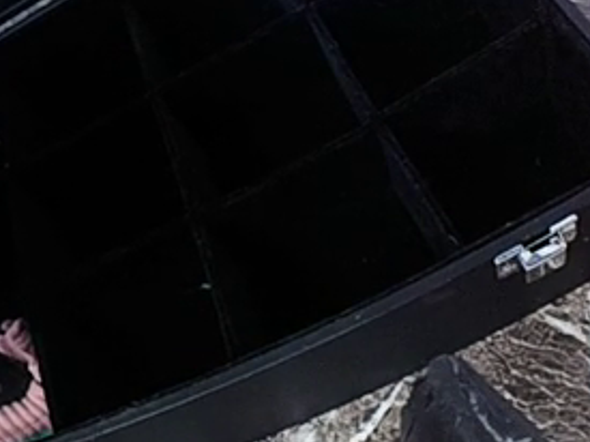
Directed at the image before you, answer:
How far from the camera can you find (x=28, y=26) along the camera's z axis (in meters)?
0.374

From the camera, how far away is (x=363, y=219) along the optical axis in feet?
1.062

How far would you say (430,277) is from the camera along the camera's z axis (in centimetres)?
23.9

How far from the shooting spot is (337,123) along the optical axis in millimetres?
368

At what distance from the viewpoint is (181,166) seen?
319 millimetres

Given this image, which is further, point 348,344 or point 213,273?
point 213,273

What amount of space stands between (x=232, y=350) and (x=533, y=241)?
0.114 meters

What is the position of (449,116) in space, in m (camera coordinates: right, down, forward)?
(0.066, -0.042, 0.306)

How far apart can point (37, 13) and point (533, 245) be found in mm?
286

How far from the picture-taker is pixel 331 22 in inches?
13.21

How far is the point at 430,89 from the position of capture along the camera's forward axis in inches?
11.59

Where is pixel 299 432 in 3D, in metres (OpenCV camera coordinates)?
(0.004, 0.089, 0.305)

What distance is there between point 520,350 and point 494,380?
0.052 ft

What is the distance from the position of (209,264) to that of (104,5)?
0.173m

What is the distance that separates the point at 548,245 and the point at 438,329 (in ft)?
0.189

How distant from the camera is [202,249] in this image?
0.960 feet

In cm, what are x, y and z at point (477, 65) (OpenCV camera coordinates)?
(7.6, -6.2, 29.4)

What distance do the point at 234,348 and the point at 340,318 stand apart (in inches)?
1.93

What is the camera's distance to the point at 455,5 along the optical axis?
33.8 centimetres

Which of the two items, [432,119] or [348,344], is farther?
[432,119]
